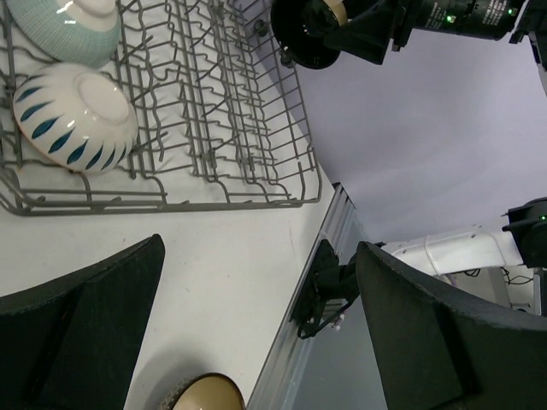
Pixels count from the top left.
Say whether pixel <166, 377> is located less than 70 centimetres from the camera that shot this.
yes
